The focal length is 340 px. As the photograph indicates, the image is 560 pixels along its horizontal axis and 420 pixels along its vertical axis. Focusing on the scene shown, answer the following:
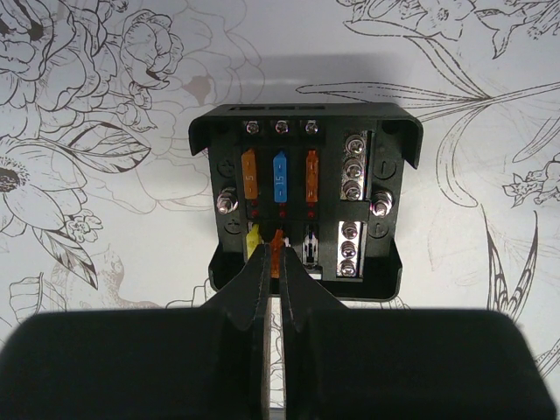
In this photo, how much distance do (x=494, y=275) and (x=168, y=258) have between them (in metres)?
0.183

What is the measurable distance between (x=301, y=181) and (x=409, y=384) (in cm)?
11.8

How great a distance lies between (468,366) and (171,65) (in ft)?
0.528

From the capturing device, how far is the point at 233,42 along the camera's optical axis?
147mm

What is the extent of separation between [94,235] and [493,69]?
220mm

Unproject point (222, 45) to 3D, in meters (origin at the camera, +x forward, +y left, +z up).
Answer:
(0.148, 0.025, 0.072)

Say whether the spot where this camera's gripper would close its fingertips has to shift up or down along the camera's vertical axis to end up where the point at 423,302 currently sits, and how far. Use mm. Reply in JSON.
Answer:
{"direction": "down", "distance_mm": 35}

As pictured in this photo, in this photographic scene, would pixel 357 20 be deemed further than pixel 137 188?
No

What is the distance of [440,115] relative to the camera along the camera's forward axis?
151 mm

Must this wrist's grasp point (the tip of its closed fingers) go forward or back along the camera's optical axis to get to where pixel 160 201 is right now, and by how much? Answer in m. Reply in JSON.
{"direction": "forward", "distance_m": 0.036}

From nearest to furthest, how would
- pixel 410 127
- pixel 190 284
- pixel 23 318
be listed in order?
pixel 410 127, pixel 190 284, pixel 23 318

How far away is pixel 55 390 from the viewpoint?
3.0 cm

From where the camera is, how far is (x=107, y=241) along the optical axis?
0.660 feet

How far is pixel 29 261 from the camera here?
21.4 cm

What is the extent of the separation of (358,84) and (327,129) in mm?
32

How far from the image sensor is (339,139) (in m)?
0.135

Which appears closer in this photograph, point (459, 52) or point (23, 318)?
point (459, 52)

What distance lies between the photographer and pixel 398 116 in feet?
0.405

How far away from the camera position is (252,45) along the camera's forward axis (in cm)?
14.7

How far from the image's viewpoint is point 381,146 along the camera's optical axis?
0.471 feet

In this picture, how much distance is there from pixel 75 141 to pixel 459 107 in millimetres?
186

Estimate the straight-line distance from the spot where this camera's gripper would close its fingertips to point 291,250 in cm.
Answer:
1.9

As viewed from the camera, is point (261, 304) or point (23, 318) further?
point (23, 318)

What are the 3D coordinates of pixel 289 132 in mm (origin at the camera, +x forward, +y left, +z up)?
(142, -4, 33)

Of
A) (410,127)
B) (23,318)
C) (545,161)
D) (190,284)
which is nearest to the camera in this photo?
(410,127)

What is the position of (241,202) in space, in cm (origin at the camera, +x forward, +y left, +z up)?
(15.2, 1.7, 0.4)

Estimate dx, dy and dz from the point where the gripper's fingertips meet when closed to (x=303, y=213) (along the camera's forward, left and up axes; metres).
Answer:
(0.002, -0.016, 0.017)
